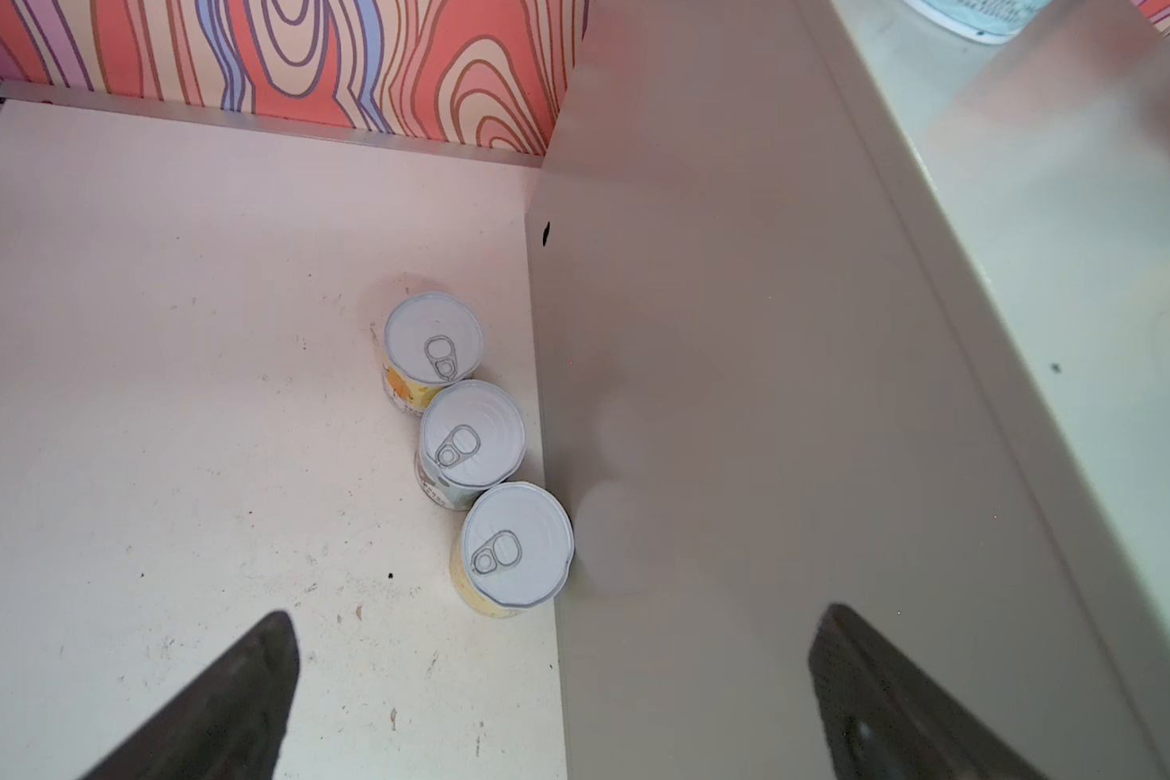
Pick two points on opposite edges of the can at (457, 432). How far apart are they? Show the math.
Actual size ≈ 7.0 cm
Opposite edges: (433, 400), (497, 483)
Apparent size = sqrt((497 - 433)^2 + (483 - 400)^2) = 105 px
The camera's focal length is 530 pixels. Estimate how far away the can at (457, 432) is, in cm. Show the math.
Distance = focal length * actual size / apparent size = 530 * 7.0 / 105 = 35.3 cm
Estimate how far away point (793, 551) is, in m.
0.164
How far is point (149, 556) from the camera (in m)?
0.340
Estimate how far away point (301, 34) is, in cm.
49.0
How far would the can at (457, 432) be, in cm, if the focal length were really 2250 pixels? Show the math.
Distance = focal length * actual size / apparent size = 2250 * 7.0 / 105 = 150.0 cm
